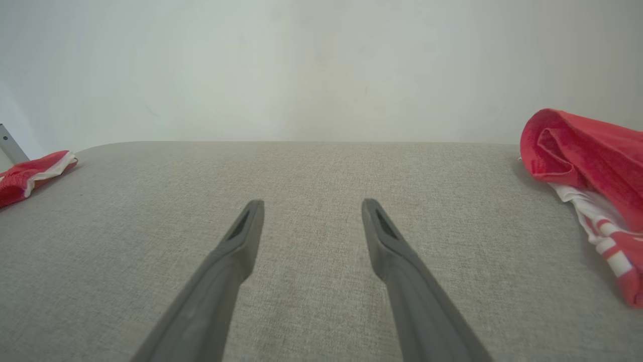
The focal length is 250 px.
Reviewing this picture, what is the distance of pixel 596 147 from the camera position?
167 mm

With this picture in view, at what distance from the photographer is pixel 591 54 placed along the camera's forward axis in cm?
33.3

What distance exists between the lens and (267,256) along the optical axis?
165 mm

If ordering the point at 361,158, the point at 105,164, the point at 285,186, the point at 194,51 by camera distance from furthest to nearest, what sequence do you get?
1. the point at 194,51
2. the point at 105,164
3. the point at 361,158
4. the point at 285,186

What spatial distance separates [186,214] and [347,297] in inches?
6.09

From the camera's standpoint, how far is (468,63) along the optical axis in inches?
15.13

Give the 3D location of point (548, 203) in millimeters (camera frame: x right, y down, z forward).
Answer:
(173, 19, 182)

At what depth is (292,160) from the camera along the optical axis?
0.289 m

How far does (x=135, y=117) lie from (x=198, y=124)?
195mm

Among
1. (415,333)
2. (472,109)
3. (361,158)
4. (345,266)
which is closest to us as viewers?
(415,333)

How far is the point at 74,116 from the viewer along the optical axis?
2.221 ft

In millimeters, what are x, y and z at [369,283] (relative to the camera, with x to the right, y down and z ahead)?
(28, 60, 140)

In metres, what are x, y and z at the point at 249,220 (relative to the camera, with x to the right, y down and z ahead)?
(-0.027, 0.016, 0.093)

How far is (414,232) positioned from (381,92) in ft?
1.101

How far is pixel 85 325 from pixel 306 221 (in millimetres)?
148

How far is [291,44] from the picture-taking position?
440 millimetres

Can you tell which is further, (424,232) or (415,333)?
(424,232)

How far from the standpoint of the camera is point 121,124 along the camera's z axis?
646 millimetres

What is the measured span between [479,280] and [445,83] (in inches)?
14.43

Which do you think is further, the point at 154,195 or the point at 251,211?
the point at 154,195

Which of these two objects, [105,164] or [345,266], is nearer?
[345,266]

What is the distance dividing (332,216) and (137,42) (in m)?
0.613

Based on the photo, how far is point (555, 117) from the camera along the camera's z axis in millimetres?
199
